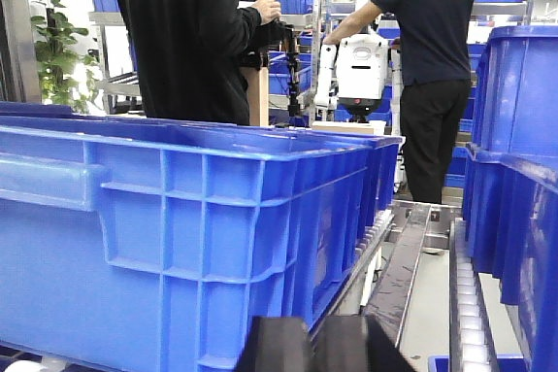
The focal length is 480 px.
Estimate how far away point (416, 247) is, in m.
0.693
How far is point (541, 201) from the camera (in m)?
0.395
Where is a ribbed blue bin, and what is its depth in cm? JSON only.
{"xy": [548, 96], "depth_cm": 61.8}
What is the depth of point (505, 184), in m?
0.586
